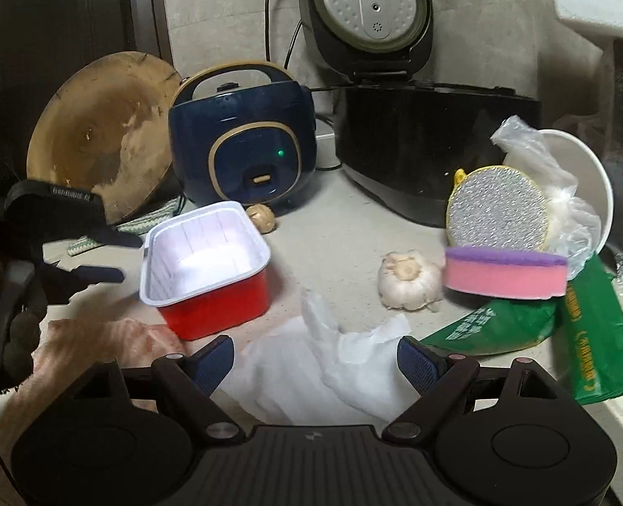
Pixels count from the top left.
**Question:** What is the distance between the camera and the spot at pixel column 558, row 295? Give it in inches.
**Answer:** 7.2 inches

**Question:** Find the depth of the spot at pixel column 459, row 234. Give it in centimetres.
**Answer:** 29.3 centimetres

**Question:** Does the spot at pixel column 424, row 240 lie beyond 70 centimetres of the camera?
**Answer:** no

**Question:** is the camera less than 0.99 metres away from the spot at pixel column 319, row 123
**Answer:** yes

